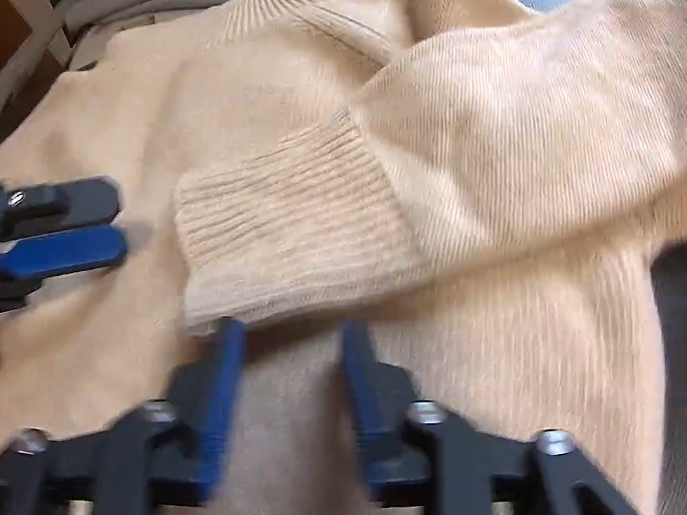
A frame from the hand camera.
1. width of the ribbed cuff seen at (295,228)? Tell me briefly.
Something like 7.7 cm.
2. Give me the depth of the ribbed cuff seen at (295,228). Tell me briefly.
It's roughly 15.3 cm from the lens.
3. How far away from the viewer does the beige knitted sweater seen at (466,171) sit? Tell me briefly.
It's about 13.8 cm away.
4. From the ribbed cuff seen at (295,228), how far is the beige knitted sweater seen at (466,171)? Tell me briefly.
Around 6.3 cm.
